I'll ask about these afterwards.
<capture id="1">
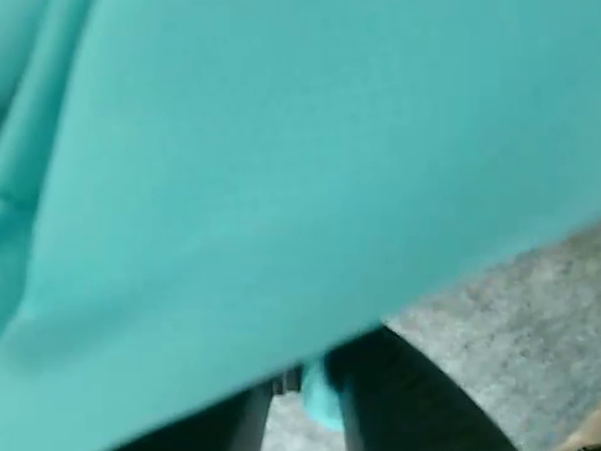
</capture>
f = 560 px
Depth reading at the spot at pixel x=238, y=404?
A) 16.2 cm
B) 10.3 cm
B) 10.3 cm
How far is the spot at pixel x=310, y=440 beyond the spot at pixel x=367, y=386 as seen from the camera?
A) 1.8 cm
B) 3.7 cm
B) 3.7 cm
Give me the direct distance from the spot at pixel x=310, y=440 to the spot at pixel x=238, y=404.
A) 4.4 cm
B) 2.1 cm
A) 4.4 cm
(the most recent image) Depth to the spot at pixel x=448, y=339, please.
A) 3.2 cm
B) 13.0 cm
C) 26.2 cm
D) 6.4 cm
B) 13.0 cm
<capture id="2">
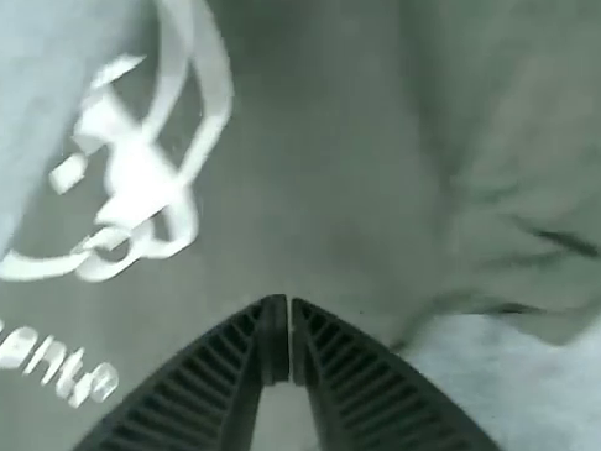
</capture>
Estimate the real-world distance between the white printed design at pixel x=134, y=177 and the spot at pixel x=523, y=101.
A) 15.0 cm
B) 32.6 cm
A) 15.0 cm
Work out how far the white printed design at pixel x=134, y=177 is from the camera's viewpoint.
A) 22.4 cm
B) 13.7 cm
A) 22.4 cm
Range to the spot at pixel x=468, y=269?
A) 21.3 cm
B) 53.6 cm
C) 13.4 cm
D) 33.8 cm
A) 21.3 cm
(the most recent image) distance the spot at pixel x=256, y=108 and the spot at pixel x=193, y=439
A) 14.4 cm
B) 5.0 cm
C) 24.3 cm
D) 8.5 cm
A) 14.4 cm
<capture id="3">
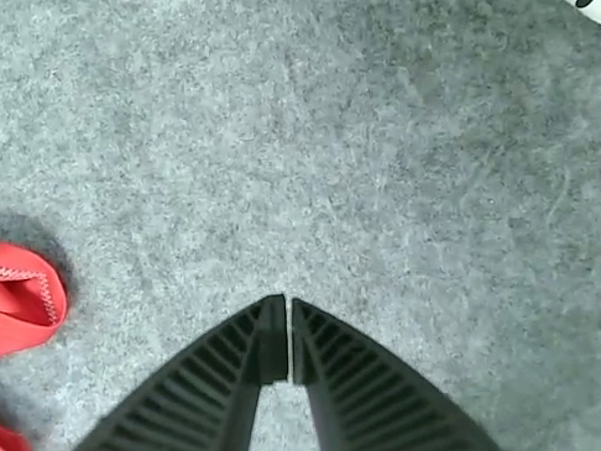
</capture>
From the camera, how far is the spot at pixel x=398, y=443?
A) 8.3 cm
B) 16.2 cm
A) 8.3 cm
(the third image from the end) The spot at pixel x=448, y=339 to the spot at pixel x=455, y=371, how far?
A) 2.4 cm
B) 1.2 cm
B) 1.2 cm
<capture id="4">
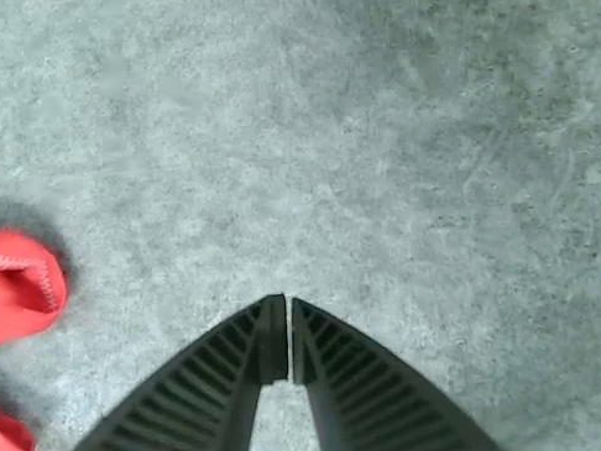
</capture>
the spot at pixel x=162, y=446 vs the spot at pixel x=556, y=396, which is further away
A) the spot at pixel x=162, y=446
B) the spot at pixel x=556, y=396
B) the spot at pixel x=556, y=396
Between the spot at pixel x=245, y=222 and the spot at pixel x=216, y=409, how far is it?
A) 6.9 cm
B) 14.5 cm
B) 14.5 cm
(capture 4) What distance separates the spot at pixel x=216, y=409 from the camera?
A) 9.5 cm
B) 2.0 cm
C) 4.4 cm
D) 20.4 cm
A) 9.5 cm
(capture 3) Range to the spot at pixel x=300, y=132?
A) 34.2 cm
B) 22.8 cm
B) 22.8 cm
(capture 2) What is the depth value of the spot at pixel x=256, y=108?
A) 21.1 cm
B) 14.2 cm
A) 21.1 cm
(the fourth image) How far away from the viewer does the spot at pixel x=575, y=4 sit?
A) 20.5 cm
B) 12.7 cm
A) 20.5 cm
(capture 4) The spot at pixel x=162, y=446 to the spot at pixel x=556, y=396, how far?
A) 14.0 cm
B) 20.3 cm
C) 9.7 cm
B) 20.3 cm
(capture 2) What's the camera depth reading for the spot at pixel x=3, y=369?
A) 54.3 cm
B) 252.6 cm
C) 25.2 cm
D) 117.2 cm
C) 25.2 cm
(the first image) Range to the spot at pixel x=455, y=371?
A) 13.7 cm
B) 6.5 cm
A) 13.7 cm
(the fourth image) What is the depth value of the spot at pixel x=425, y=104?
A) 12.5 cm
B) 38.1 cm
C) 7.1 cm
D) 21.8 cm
D) 21.8 cm
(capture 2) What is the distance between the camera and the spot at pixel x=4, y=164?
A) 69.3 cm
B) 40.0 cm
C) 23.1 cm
C) 23.1 cm
